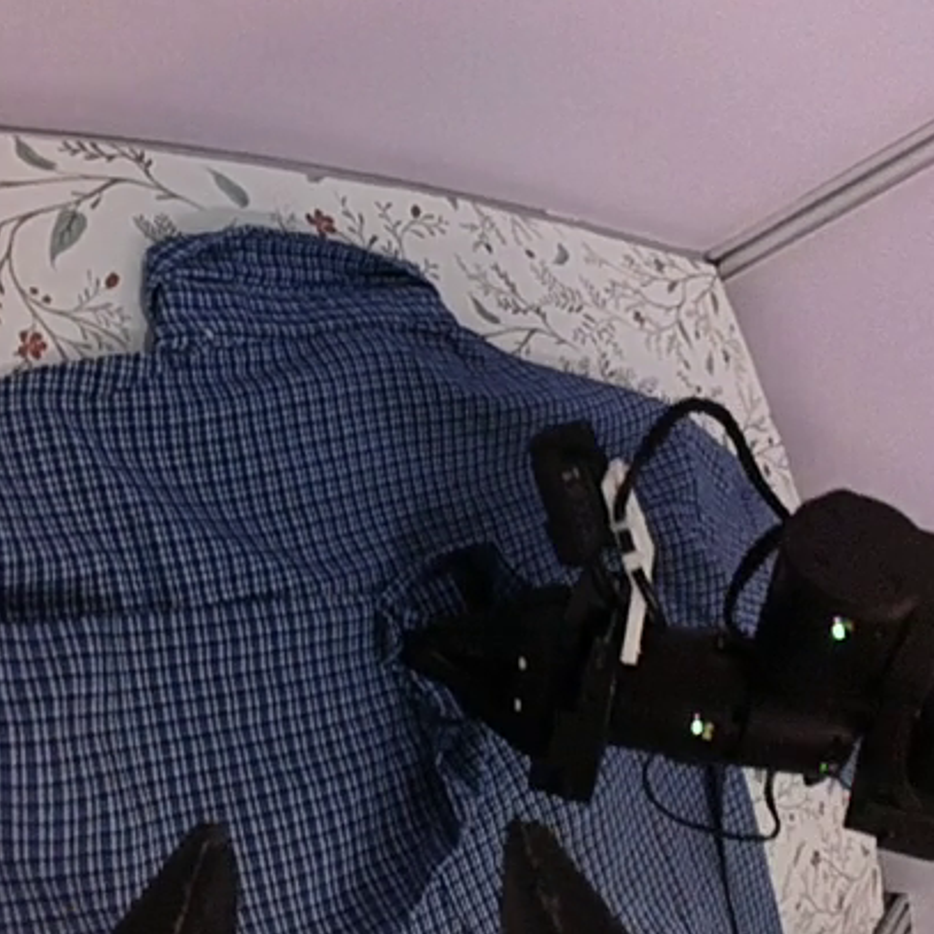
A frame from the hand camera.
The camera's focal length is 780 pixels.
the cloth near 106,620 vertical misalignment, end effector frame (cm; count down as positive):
+8.5
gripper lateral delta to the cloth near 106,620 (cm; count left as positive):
+9.7
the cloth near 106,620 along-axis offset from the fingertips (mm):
160
